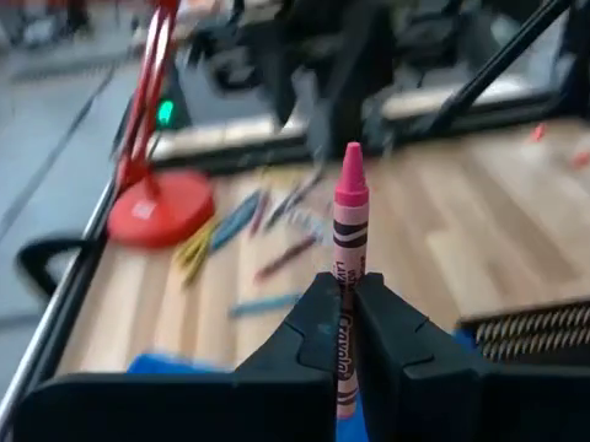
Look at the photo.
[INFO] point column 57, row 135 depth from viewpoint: 299.8 cm.
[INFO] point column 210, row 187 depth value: 57.5 cm.
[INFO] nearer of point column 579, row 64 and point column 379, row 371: Point column 379, row 371.
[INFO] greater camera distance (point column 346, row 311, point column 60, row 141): Point column 60, row 141.
